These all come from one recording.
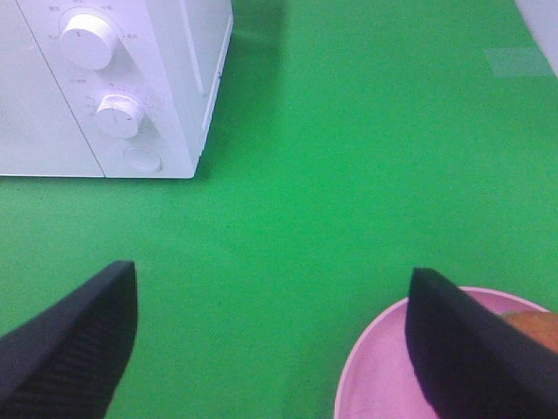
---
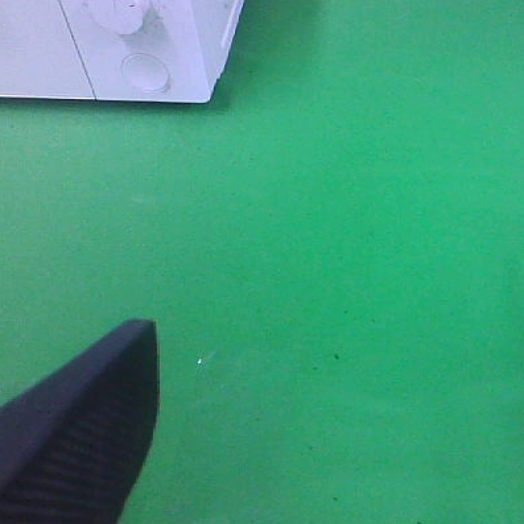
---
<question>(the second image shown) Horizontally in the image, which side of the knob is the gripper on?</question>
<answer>Right.</answer>
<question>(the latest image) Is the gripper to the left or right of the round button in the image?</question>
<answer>Right.</answer>
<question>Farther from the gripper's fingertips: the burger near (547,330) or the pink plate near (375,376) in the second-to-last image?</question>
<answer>The pink plate.</answer>
